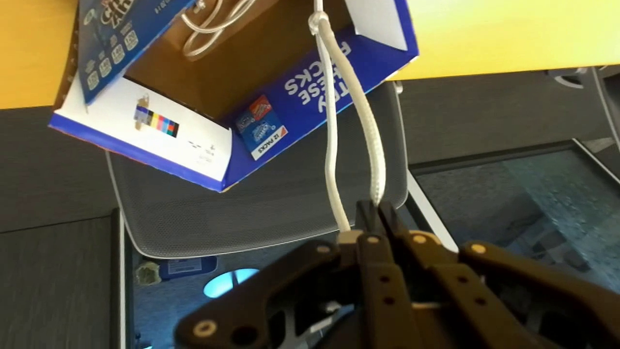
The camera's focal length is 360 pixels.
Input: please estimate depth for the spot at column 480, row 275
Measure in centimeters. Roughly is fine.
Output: About 11 cm from the camera.
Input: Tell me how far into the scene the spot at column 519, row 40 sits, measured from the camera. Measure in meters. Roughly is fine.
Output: 0.69 m.
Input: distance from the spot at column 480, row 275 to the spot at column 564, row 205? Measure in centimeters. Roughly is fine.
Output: Close to 453 cm.
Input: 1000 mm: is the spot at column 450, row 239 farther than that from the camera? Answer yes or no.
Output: Yes.
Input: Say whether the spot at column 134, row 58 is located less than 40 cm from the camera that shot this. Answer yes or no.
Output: Yes.
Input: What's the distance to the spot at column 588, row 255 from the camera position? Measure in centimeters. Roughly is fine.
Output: The spot at column 588, row 255 sits about 365 cm away.
